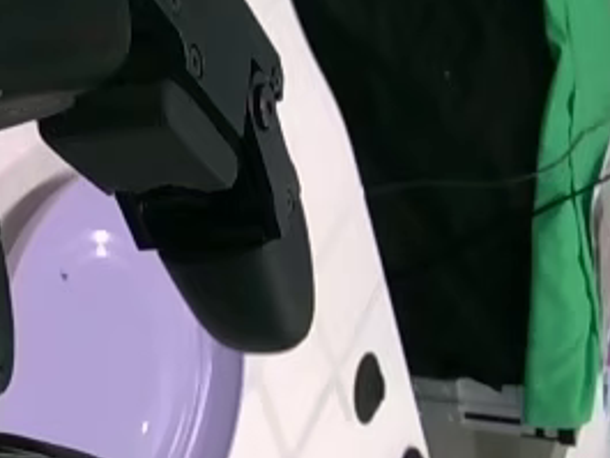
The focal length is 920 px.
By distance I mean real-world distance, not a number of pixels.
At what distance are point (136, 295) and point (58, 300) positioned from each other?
2.38 inches

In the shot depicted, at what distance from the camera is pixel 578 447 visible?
1275 millimetres

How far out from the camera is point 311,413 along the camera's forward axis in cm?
66.2

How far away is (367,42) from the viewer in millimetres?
940

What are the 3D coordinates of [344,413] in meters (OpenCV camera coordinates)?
(0.029, 0.144, 0.716)

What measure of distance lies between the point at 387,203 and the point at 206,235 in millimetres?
907

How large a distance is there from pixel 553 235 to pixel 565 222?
19 millimetres

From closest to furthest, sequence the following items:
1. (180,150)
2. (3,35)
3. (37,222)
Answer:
(3,35) → (180,150) → (37,222)

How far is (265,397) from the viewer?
0.59 m

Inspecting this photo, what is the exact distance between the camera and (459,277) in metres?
1.07

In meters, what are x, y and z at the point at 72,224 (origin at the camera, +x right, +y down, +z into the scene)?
(-0.105, -0.002, 0.406)

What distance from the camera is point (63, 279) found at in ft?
1.32

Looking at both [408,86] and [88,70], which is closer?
[88,70]

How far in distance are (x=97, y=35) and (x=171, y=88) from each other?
0.100 ft

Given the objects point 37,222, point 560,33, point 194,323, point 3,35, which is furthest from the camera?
point 560,33

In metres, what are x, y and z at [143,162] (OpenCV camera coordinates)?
(-0.023, -0.009, 0.127)

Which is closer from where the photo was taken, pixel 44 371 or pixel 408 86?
pixel 44 371

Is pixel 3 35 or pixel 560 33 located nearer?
pixel 3 35

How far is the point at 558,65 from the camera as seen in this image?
3.005 feet

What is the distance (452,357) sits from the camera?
113.5cm

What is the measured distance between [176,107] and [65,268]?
0.30 meters

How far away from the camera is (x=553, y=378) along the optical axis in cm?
108.5
